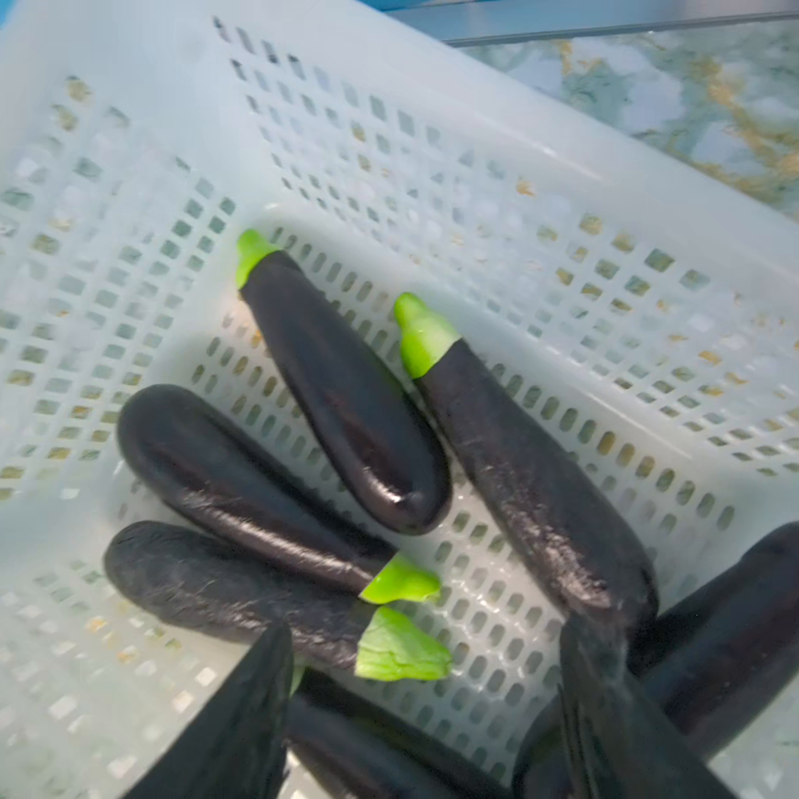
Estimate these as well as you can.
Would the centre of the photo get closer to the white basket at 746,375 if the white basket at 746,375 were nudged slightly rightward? no
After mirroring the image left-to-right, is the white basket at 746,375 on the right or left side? left
